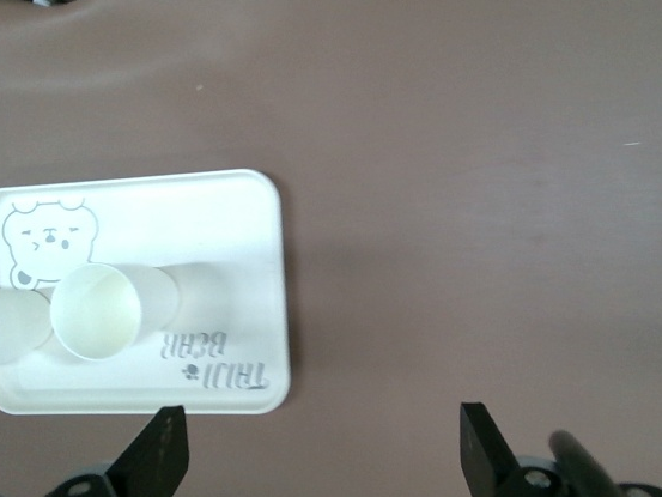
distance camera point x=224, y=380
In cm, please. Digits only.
43.6
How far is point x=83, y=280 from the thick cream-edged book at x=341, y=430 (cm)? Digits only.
No thick cream-edged book in this image.
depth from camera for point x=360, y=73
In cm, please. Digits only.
40.9
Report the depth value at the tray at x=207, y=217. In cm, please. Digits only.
43.5
